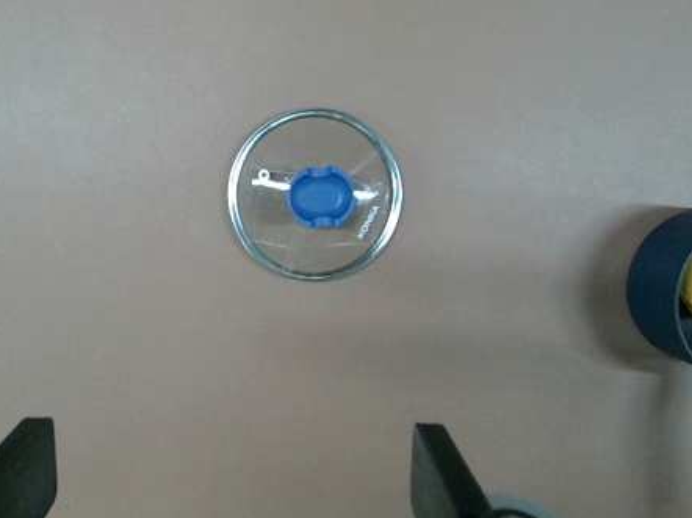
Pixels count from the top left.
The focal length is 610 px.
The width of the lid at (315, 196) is 6.8 inches.
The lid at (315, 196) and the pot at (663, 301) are 13.5 inches apart.
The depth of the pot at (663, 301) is 22.3 inches.
